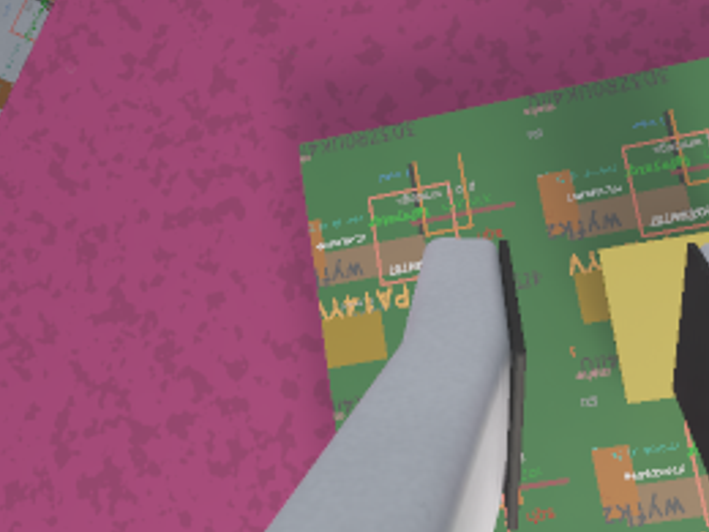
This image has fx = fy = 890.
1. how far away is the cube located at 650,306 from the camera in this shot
Looking through the camera, the cube located at 650,306 is about 19.9 cm away.
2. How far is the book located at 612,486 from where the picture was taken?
In this image, the depth of the book located at 612,486 is roughly 23.2 cm.
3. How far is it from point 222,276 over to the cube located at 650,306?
The distance of point 222,276 from the cube located at 650,306 is about 13.3 cm.
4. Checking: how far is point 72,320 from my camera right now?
Point 72,320 has a depth from the camera of 29.2 cm.
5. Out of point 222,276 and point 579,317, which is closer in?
Point 222,276 and point 579,317 differ in depth, and the closer of them is point 579,317.
